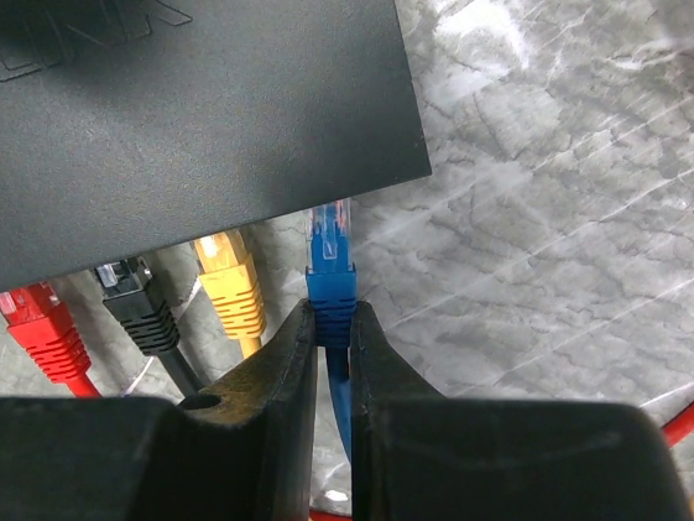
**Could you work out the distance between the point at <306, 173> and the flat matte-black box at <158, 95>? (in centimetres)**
approximately 3.5 cm

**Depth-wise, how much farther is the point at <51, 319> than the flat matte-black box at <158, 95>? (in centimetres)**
approximately 3.4 cm

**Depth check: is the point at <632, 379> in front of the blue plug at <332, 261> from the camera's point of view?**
no

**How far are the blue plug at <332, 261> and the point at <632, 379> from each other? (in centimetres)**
approximately 11.4 cm

